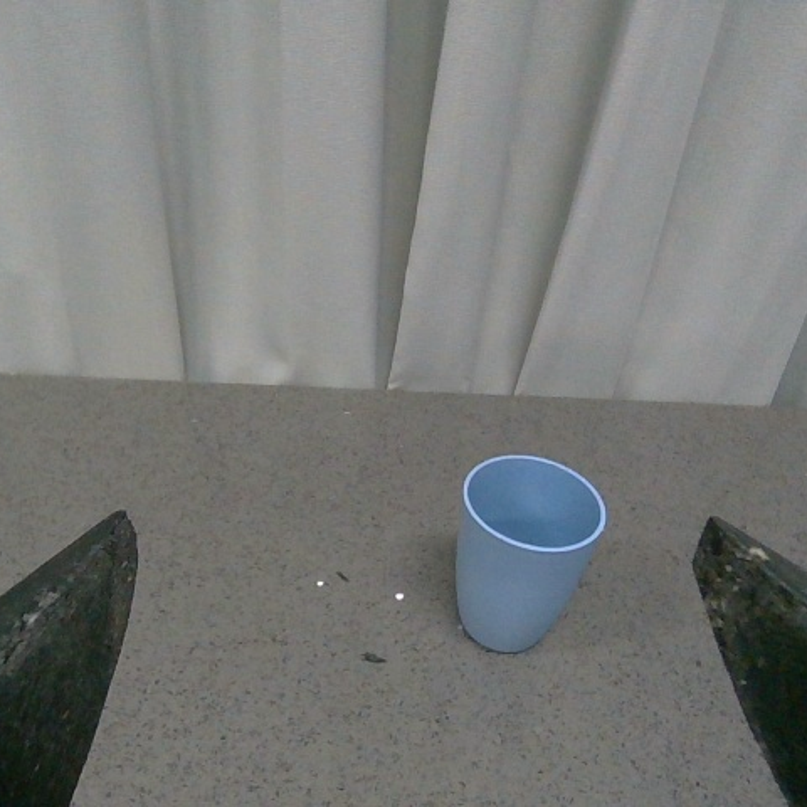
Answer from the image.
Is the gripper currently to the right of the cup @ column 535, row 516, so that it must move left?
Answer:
no
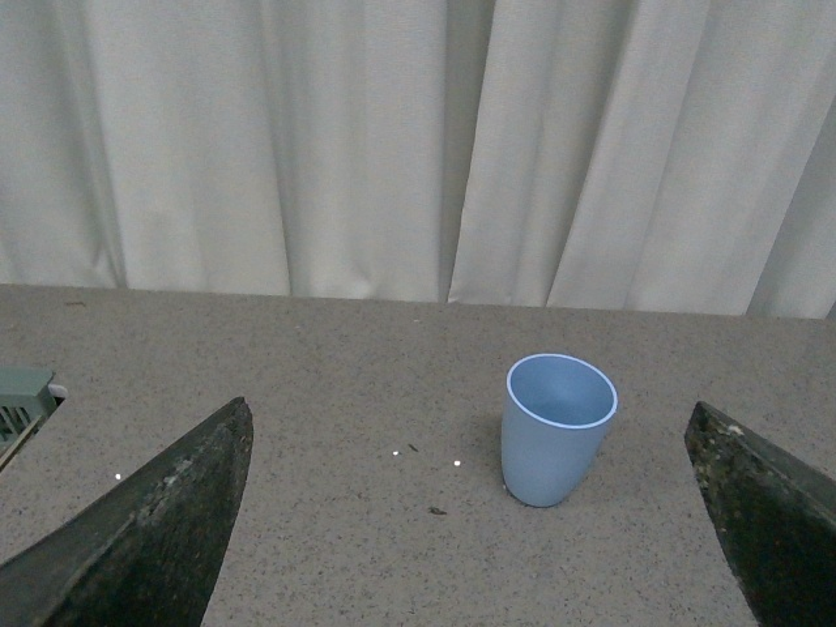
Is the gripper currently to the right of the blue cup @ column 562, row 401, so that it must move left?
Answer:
no
